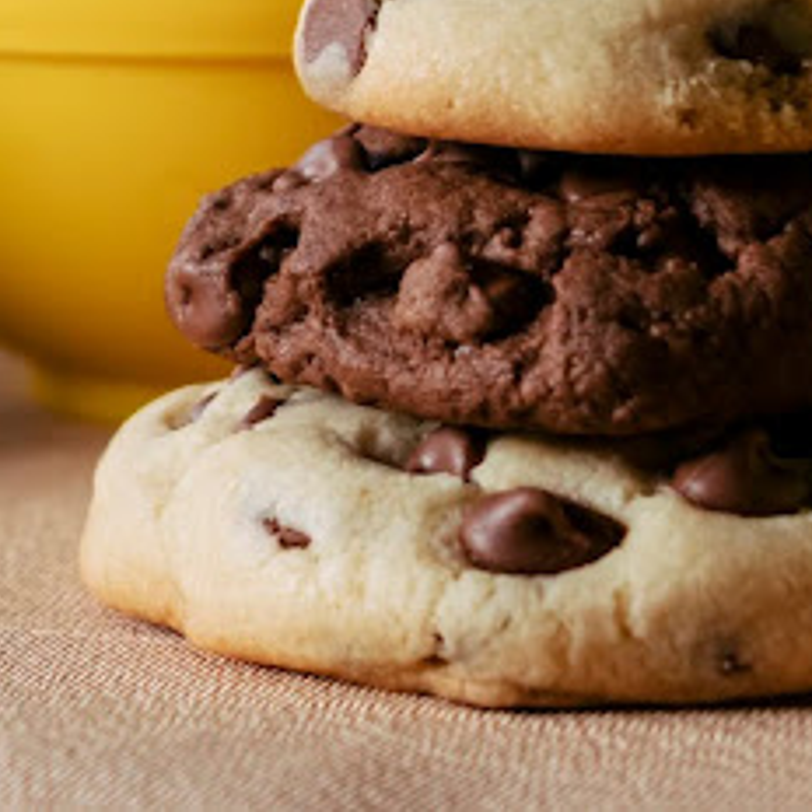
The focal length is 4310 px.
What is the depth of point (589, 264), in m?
0.33
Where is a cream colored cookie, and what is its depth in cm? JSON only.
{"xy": [586, 547], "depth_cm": 32.4}
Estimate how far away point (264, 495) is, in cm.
33.4
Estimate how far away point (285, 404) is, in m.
0.35
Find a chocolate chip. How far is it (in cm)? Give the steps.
Location: (533, 533)
Opposite edges: (460, 530), (621, 537)
Span in pixels = sqrt((621 - 460)**2 + (537 - 530)**2) = 161 px
Actual span ~ 1.2 cm
Depth = focal length * actual span / span in pixels = 4310 * 1.2 / 161 = 32.1 cm
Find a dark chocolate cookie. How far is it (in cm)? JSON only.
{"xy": [586, 285], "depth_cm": 32.7}
